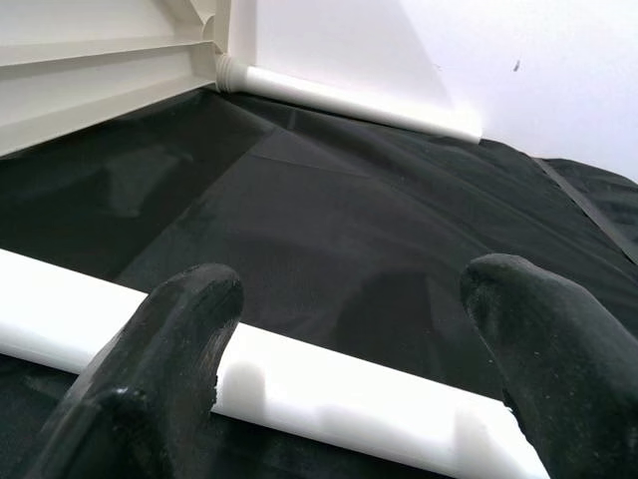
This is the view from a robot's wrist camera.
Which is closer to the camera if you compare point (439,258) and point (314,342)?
point (314,342)
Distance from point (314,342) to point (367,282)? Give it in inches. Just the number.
2
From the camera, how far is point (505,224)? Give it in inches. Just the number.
13
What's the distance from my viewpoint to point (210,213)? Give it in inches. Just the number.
10
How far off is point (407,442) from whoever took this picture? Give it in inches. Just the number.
6
